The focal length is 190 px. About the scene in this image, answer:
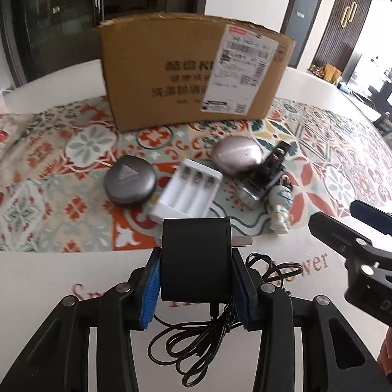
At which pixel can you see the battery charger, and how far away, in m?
(187,193), 0.192 m

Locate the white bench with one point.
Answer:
(44, 273)

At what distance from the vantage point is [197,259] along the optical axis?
0.335 feet

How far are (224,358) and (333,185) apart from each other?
275 mm

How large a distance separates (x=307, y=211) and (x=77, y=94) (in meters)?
0.473

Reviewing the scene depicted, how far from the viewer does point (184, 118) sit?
0.246 metres

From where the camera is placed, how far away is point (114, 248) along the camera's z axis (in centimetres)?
16.3

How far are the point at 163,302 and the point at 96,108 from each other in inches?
12.38

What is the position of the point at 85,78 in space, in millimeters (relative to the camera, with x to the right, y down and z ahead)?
(-278, -303, 350)

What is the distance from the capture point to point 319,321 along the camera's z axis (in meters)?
0.050

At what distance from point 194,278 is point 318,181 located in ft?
0.786

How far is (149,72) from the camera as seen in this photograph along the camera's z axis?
171mm

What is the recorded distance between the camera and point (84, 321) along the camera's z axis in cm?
5.8

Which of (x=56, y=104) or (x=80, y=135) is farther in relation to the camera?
(x=56, y=104)

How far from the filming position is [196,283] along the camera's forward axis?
0.097 metres

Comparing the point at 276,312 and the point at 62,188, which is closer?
the point at 276,312

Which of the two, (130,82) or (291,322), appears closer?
(291,322)

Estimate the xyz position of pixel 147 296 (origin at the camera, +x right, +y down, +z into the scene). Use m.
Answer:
(-0.022, 0.046, 0.076)

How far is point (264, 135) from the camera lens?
0.890 ft
